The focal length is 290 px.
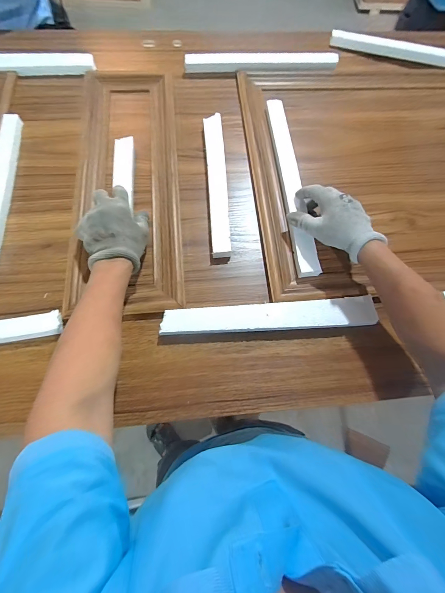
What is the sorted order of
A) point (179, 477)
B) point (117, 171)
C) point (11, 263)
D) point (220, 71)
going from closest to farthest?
point (179, 477) < point (11, 263) < point (117, 171) < point (220, 71)

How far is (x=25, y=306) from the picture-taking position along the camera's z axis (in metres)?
0.437

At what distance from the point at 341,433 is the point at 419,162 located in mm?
1166

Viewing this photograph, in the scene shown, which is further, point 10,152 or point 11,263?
point 10,152

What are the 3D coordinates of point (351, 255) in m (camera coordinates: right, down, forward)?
(0.182, -0.058, 0.407)

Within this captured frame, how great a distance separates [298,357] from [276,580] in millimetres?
272

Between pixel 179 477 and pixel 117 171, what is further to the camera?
pixel 117 171

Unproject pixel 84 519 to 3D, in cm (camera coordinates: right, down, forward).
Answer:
(-10.1, 16.3, 20.9)

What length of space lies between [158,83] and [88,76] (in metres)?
0.141

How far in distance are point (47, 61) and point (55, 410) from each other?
2.342 ft

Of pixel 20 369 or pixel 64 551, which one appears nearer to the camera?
pixel 64 551

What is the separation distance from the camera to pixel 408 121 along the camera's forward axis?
606mm

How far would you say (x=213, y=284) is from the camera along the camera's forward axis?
46.3 cm

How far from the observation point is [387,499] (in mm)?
250

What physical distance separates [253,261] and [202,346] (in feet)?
0.537

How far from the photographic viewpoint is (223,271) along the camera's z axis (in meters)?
0.472

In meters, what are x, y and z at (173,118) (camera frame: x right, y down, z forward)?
(-0.098, -0.352, 0.567)

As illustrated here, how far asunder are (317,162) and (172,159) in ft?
0.931

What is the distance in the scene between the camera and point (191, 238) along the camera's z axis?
19.19 inches

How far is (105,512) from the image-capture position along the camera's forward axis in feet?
0.734

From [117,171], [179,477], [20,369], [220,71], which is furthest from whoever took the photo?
[220,71]

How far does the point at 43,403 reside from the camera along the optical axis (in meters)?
0.279

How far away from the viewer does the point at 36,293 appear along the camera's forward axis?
445 mm
